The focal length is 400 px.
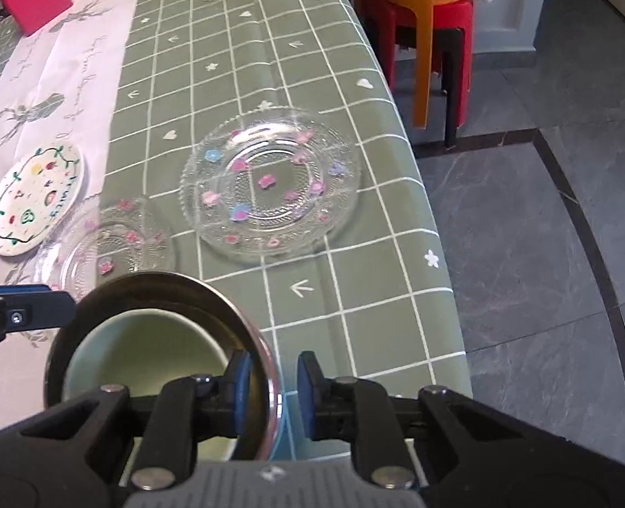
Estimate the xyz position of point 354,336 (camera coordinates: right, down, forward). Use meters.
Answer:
(0.029, 0.056, 0.272)

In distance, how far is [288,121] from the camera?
362 millimetres

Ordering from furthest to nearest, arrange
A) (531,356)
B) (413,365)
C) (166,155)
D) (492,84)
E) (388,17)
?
(492,84) → (531,356) → (388,17) → (166,155) → (413,365)

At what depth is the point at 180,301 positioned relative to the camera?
0.181m

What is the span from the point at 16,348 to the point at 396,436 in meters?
0.370

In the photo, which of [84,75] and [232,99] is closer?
[232,99]

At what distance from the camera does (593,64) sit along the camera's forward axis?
135.2 cm

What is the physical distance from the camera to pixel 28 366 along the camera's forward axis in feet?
0.945

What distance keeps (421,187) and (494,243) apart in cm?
86.3

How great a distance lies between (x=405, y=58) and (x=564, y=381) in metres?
1.129

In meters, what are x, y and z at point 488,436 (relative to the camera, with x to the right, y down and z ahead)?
(0.037, 0.036, 0.072)

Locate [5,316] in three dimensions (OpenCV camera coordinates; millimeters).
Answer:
(-127, 26, 134)

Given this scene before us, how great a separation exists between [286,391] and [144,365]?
0.109m

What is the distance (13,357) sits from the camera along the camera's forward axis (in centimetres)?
29.3

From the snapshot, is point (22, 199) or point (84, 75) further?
point (84, 75)

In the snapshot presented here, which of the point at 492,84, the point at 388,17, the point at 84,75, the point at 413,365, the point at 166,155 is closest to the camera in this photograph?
the point at 413,365

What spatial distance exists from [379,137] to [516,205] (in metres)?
0.952

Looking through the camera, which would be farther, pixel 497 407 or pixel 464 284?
pixel 464 284

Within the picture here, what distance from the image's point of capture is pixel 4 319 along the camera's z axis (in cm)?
13.3

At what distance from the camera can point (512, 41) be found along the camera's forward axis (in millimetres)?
1272

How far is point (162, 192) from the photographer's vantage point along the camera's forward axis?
0.347 metres

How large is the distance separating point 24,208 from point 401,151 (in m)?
0.391

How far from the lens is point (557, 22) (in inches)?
58.66
